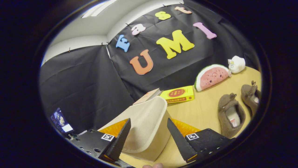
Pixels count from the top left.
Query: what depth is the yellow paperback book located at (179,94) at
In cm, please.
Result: 48.8 cm.
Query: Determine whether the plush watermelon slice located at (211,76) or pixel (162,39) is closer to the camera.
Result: The plush watermelon slice located at (211,76).
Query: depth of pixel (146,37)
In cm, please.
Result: 77.6 cm.
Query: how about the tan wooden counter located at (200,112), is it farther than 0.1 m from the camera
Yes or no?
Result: Yes.
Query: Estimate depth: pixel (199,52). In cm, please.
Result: 58.7 cm.
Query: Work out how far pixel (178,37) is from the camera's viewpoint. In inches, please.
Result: 24.6 in.
